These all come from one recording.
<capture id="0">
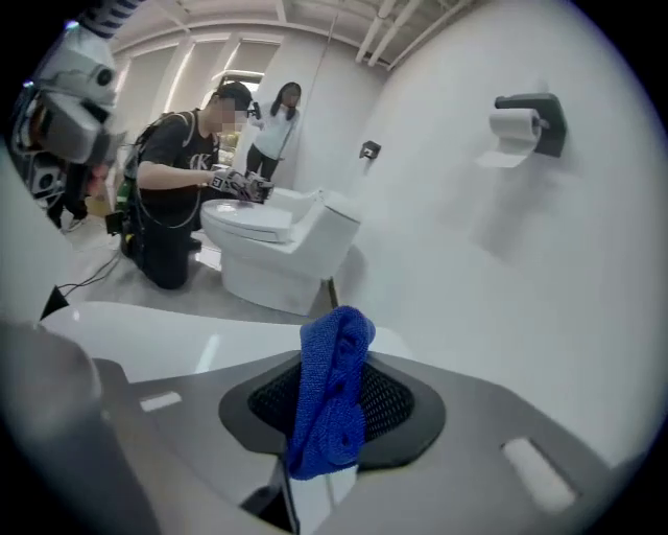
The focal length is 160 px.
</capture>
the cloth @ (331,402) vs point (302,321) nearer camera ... The cloth @ (331,402)
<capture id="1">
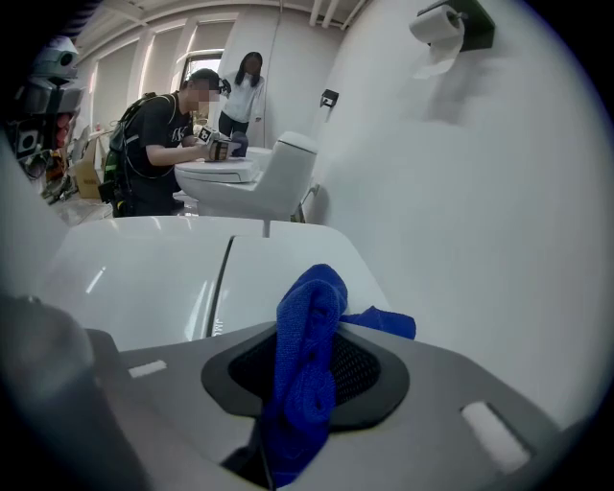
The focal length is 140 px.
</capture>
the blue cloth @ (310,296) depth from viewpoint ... 3.6 inches
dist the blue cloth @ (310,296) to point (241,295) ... 3.2 inches
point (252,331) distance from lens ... 3.2 inches
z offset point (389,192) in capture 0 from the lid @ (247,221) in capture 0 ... 6.9 inches
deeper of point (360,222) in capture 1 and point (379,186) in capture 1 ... Point (360,222) in capture 1
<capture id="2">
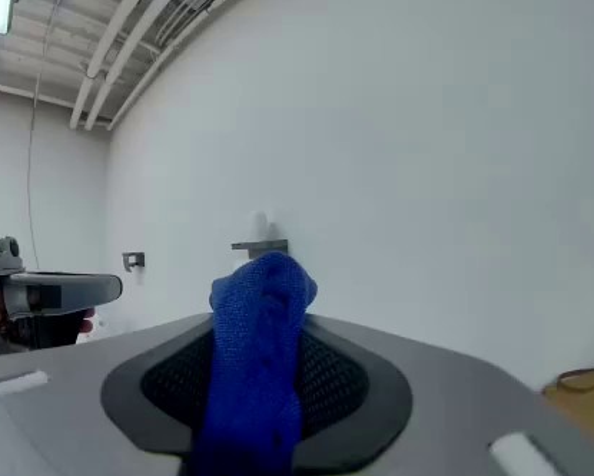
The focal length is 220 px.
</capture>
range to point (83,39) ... 30.2 inches
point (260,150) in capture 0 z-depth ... 59.1 inches
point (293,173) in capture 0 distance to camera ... 83.9 inches
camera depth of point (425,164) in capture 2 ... 20.6 inches
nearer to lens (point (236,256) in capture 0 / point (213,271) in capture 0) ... Point (236,256) in capture 0
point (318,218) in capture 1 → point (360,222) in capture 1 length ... 17.3 inches
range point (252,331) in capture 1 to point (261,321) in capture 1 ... 1.6 inches
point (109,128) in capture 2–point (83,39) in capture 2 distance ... 44.3 inches
